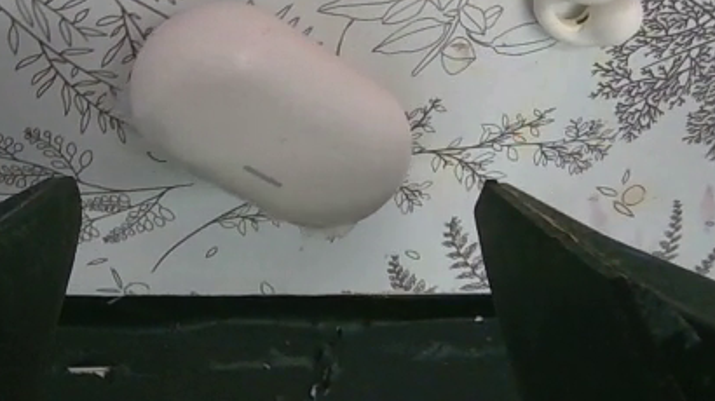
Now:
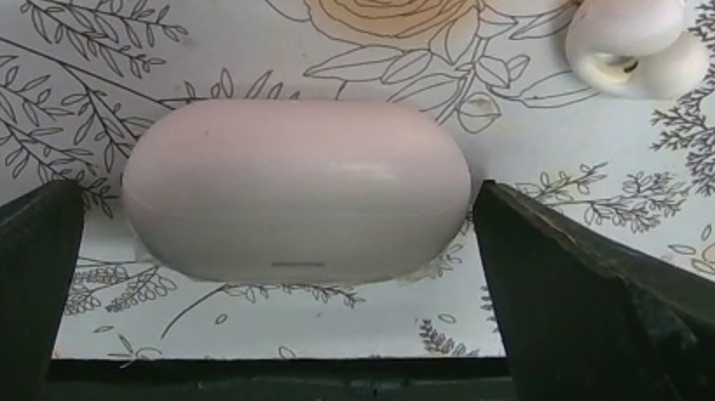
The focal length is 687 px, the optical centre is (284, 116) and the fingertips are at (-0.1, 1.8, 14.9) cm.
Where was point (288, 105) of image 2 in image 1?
[302, 37]
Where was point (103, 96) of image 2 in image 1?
[137, 20]
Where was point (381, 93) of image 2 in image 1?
[380, 32]
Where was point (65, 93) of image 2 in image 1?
[102, 14]
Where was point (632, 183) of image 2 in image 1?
[572, 128]
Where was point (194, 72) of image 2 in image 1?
[223, 1]
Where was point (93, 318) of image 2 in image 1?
[89, 249]
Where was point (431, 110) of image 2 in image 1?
[420, 51]
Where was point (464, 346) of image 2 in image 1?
[424, 282]
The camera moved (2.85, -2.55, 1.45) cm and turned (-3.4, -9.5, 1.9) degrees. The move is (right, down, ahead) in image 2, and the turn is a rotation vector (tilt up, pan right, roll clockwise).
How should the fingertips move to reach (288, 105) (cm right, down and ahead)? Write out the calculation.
Same point in image 1: (302, 37)
Lens distortion: small
Without the rotation = (302, 37) rotated by (3.4, 9.5, -1.9) degrees = (415, -9)
Parallax in x = 415 - 288 = 127 px
Pixels from centre = 415 - 284 = 131 px
Depth = (focal length × move right - pixels from centre × move ahead) / parallax = (687 × 2.85 - 131 × 1.45) / 127 = (1957.95 - 189.95) / 127 = 1768 / 127 = 13.9 cm
Right of the camera = (x - centre x) × depth / focal length = (288 - 284) × 13.9 / 687 = 0.1 cm
Down from the camera = (y - centre y) × depth / focal length = (105 - 116) × 13.9 / 687 = -0.2 cm
From the fingertips = (right, down, depth) - fingertips = (0.1, -0.2, 13.9) - (-0.1, 1.8, 14.9) = (0.2, -2.0, -1.0) cm
Would closing now pinch that exact spot? no
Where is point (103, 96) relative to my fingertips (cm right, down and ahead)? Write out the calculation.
Same point in image 1: (137, 20)
Lens distortion: small
Without the rotation = (137, 20) rotated by (3.4, 9.5, -1.9) degrees = (249, -16)
Parallax in x = 249 - 103 = 146 px
Pixels from centre = 249 - 284 = -35 px
Depth = (focal length × move right - pixels from centre × move ahead) / parallax = (687 × 2.85 - (-35) × 1.45) / 146 = (1957.95 - (-50.75)) / 146 = 2008.7 / 146 = 13.8 cm
Right of the camera = (x - centre x) × depth / focal length = (103 - 284) × 13.8 / 687 = -3.6 cm
Down from the camera = (y - centre y) × depth / focal length = (96 - 116) × 13.8 / 687 = -0.4 cm
From the fingertips = (right, down, depth) - fingertips = (-3.6, -0.4, 13.8) - (-0.1, 1.8, 14.9) = (-3.5, -2.2, -1.1) cm
Would closing now pinch that exact spot? no
